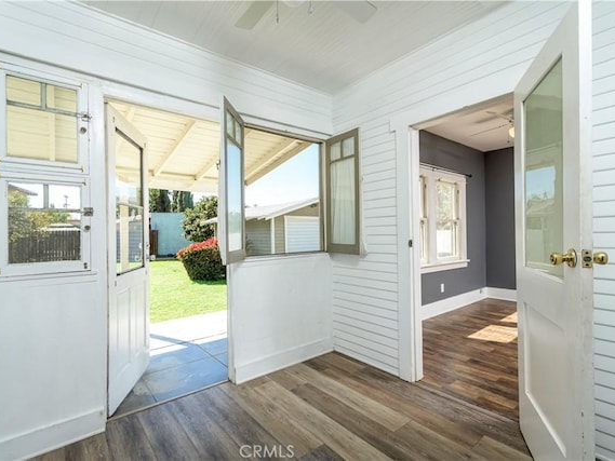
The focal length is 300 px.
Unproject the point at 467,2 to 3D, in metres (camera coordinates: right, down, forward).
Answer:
(1.09, -1.56, 2.04)

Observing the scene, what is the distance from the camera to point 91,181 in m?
2.08

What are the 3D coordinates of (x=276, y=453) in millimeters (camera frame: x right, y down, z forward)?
(-184, 1323, 1796)

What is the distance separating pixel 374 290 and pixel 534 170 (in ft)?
5.67

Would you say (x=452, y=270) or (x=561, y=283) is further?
(x=452, y=270)

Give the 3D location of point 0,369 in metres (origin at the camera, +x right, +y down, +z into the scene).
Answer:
(-1.76, 0.80, 1.79)

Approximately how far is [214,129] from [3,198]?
2.24 metres

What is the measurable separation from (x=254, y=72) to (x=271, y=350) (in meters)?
2.65

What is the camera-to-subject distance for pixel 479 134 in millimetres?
4589

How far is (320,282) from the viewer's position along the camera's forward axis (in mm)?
3345

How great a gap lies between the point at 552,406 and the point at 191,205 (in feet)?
53.6

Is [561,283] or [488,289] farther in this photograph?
[488,289]

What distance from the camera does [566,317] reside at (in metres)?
1.24

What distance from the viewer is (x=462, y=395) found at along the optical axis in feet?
7.71

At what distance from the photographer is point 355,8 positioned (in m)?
1.68

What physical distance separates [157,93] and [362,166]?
75.0 inches

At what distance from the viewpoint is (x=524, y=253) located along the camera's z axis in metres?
1.77

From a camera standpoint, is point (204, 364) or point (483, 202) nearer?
point (204, 364)

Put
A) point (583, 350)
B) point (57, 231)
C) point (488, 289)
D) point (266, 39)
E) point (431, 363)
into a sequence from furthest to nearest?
point (488, 289) → point (431, 363) → point (266, 39) → point (57, 231) → point (583, 350)

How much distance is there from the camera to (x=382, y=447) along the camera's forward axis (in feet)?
5.95

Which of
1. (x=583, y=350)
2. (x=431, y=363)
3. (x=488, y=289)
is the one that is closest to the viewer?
(x=583, y=350)

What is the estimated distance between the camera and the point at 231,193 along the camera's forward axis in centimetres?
253

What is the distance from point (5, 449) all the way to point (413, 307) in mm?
2859
